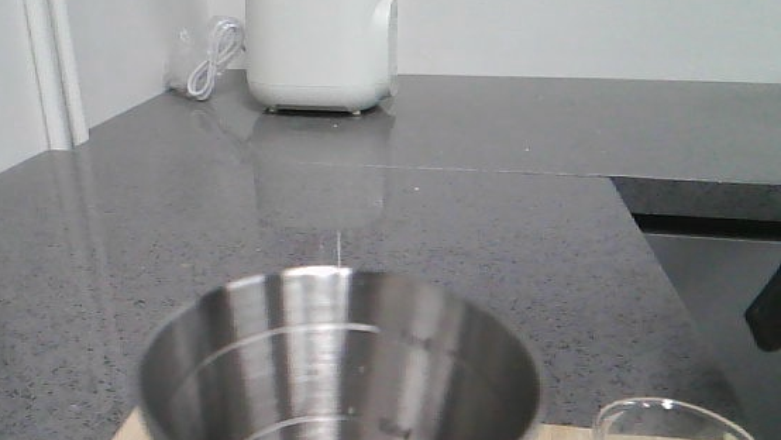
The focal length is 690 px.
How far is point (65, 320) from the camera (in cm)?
45.3
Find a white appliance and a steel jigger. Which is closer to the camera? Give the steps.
White appliance: pixel (319, 34), depth ≈ 91.4 cm
Steel jigger: pixel (343, 394), depth ≈ 12.2 cm
Compare the depths: 12.2 < 91.4
Closer: steel jigger
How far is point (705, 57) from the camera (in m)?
1.173
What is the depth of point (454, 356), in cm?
10.9
